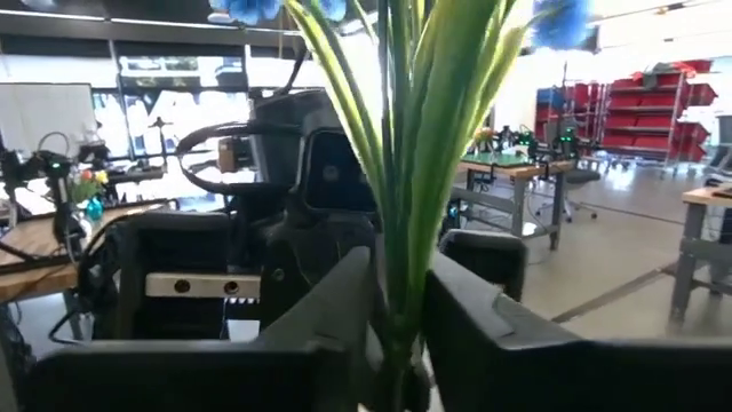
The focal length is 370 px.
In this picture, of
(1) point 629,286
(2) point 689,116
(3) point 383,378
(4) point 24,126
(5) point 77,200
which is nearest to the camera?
(3) point 383,378

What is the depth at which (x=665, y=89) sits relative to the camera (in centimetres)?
518.8

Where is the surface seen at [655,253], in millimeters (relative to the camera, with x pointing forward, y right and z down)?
(3207, 2549, 445)

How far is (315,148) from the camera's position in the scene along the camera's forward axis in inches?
7.99

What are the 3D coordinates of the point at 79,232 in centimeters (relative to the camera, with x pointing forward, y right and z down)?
(136.4, -105.2, 11.3)

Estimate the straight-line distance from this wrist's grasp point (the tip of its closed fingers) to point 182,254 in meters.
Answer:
0.112

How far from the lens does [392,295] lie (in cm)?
10.4

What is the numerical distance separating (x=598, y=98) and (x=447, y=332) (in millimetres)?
6687

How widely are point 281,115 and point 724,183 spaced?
3055 millimetres

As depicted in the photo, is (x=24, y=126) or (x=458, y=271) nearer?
(x=458, y=271)

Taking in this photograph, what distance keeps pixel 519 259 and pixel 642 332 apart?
2.680 meters

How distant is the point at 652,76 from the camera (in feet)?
17.200

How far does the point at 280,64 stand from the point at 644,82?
5.179 metres

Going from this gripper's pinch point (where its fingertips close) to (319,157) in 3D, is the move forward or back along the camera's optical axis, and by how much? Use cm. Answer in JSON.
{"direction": "forward", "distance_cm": 9.4}

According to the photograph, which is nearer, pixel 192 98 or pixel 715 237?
pixel 715 237

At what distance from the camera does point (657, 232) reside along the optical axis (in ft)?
11.963

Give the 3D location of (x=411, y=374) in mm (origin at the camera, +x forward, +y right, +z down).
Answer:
(104, 13, 48)

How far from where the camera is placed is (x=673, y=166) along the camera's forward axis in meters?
5.269

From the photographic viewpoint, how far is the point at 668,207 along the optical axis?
4.255 metres

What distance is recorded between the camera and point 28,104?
3.456m

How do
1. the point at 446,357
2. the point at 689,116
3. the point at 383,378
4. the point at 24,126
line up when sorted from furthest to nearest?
the point at 689,116
the point at 24,126
the point at 383,378
the point at 446,357

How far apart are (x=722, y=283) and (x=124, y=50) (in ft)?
19.424

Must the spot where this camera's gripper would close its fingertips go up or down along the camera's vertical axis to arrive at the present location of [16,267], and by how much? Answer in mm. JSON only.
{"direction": "down", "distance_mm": 224}

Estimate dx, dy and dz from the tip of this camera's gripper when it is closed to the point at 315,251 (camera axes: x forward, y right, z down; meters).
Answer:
(0.057, -0.032, 0.003)

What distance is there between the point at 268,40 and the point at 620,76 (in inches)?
199.92

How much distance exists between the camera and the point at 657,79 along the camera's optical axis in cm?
521.7

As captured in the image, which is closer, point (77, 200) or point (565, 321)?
point (77, 200)
